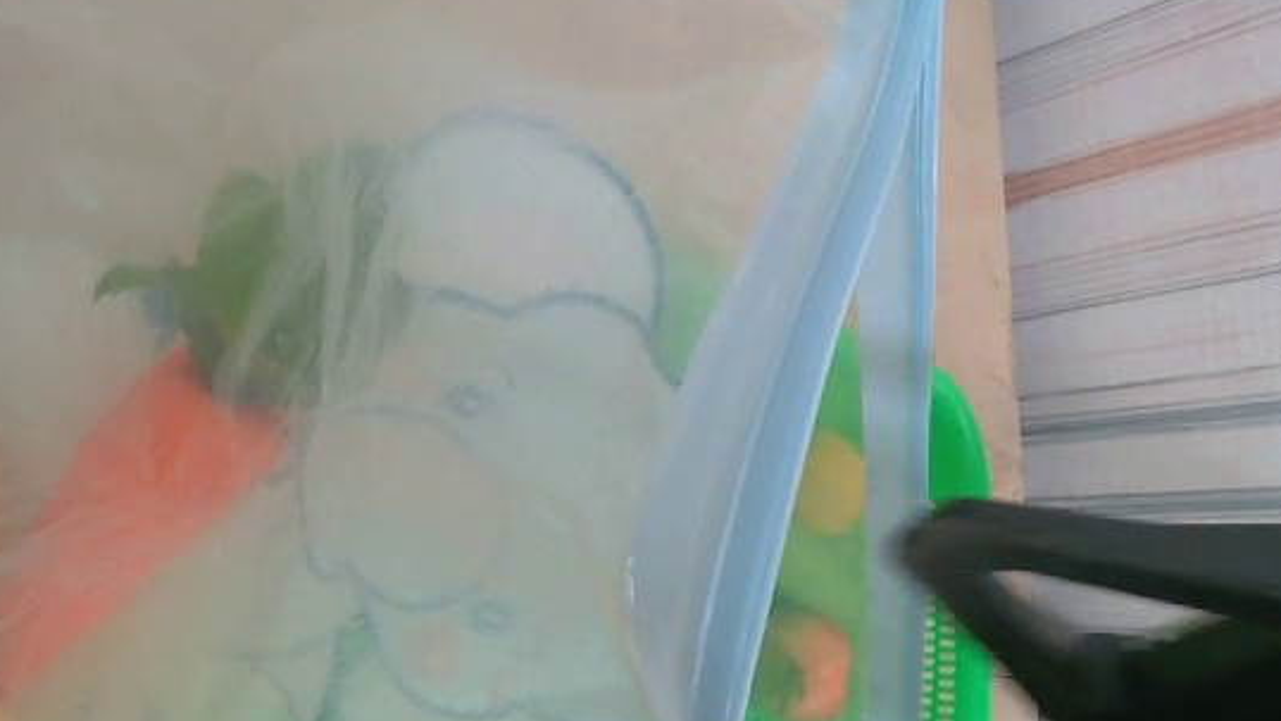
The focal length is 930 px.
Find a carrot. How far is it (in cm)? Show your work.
Position in the image: (170, 458)
Edge pixels: (64, 479), (154, 575)
Size in the image = sqrt((154 - 64)^2 + (575 - 479)^2) = 132 px
True size ≈ 3.7 cm
Depth = focal length * true size / size in the image = 930 * 3.7 / 132 = 26.1 cm
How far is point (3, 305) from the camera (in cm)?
26.5
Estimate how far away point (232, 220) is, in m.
0.306
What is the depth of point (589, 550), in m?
0.359
